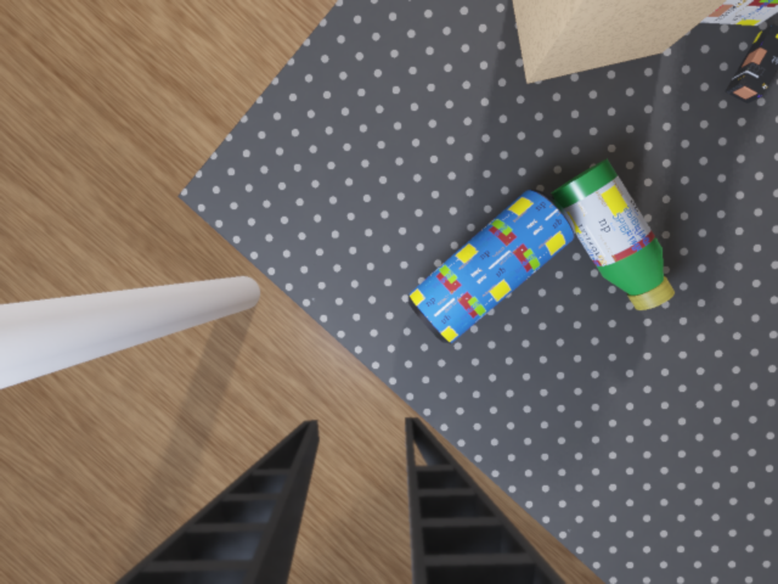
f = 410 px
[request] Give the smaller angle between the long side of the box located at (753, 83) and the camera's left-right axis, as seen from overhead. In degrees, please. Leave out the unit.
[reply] 63
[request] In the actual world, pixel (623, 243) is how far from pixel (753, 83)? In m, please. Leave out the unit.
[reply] 0.168
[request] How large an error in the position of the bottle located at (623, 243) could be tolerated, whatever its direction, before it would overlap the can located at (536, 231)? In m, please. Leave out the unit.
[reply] 0.005
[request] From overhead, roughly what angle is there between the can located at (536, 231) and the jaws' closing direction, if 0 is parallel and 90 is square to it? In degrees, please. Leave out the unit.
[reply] 40
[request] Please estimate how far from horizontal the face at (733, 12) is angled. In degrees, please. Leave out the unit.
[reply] 90
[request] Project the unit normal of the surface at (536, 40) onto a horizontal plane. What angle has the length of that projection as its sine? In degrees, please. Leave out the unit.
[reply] 90
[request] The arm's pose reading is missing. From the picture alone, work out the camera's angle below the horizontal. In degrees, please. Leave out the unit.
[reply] 84
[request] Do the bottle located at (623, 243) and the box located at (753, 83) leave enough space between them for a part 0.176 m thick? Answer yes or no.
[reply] no
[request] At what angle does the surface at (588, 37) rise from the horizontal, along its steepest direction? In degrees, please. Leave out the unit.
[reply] 90
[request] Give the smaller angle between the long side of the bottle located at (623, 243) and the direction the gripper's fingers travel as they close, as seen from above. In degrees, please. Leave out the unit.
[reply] 59
